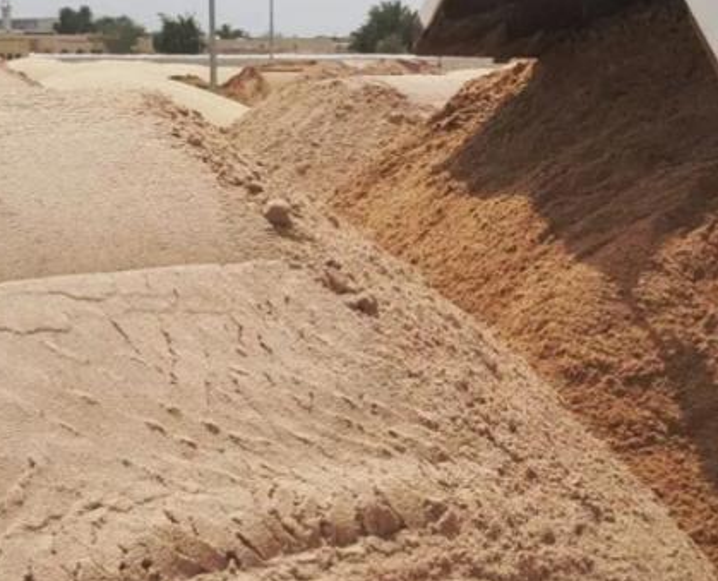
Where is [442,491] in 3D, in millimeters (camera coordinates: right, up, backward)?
(246, -587, -4368)

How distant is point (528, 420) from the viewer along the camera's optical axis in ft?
16.6

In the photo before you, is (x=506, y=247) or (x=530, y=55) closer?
(x=506, y=247)

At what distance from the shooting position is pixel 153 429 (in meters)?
4.17

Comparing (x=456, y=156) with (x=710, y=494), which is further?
(x=456, y=156)

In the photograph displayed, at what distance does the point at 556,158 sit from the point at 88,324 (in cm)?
348

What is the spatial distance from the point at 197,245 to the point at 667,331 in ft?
6.04

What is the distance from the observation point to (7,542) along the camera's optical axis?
3645mm

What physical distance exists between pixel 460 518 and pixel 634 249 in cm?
207

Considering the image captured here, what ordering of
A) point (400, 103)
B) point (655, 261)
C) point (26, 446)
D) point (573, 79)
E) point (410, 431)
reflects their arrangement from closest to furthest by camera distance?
point (26, 446) < point (410, 431) < point (655, 261) < point (573, 79) < point (400, 103)

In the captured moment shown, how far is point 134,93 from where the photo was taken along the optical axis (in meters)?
5.94

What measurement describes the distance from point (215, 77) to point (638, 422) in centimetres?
2052

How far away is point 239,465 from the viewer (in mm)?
4156

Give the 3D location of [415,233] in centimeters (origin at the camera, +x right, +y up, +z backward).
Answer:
(29, 29, -767)

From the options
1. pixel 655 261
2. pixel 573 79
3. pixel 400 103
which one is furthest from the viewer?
pixel 400 103

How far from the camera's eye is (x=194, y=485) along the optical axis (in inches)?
158

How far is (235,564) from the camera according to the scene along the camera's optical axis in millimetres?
3826

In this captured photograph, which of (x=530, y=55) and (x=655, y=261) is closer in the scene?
(x=655, y=261)

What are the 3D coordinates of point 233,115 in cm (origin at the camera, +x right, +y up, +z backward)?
(-133, 186, -1592)

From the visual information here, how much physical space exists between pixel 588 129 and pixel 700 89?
2.15ft

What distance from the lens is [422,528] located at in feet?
13.8

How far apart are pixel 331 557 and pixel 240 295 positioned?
116cm

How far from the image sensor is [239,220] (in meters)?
5.20
